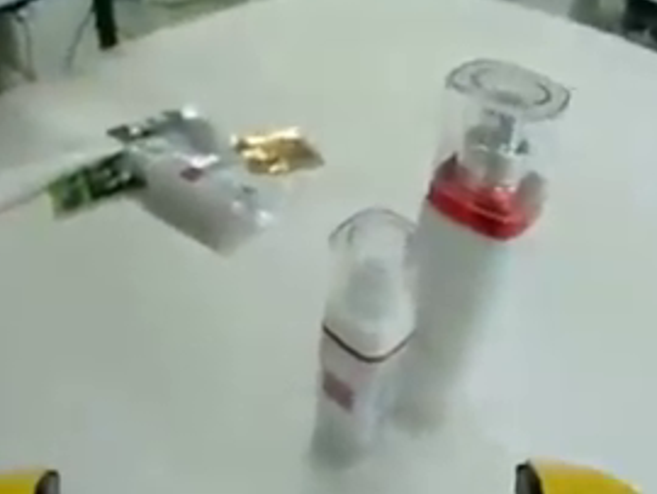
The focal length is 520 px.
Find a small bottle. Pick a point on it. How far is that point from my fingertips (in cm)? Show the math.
Where the fingertips would meet: pixel (330, 459), depth ≈ 12.8 cm
Small bottle: pixel (371, 320), depth ≈ 17.1 cm
Ahead = object depth − fingertip depth = 17.1 − 12.8 = 4.3 cm
Right of the fingertips ≈ 1.7 cm
Down from the fingertips ≈ -3.1 cm
Total distance = √(ahead² + right² + down²) = √(4.3² + 1.7² + (-3.1)²) = 5.6 cm
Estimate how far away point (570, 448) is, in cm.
22.6
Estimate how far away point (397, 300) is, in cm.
17.1
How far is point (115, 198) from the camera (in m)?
0.395
